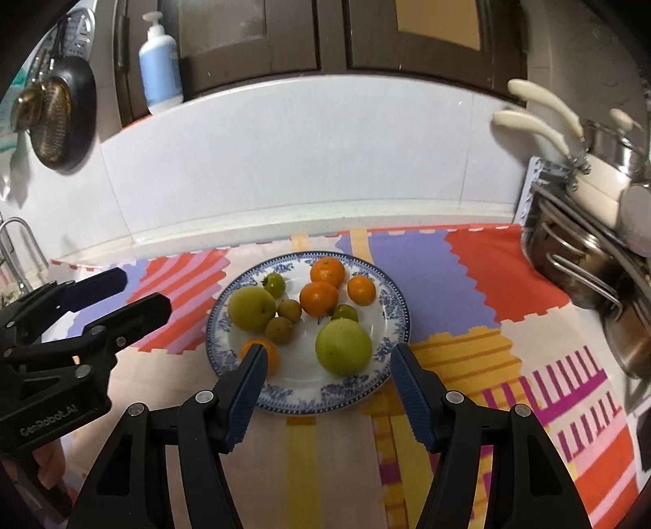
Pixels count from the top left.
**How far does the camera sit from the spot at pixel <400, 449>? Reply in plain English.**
It's 160 mm away.

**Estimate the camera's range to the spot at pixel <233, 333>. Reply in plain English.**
That's 249 mm.

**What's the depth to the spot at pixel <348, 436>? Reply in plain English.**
The spot at pixel <348, 436> sits about 173 mm away.

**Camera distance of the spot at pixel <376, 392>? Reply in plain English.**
About 202 mm.

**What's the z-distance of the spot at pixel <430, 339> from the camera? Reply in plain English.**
The camera is 239 mm from the spot at pixel <430, 339>.

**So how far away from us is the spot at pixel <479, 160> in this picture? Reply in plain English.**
It's about 311 mm away.

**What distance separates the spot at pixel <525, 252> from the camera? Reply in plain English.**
I'd estimate 339 mm.

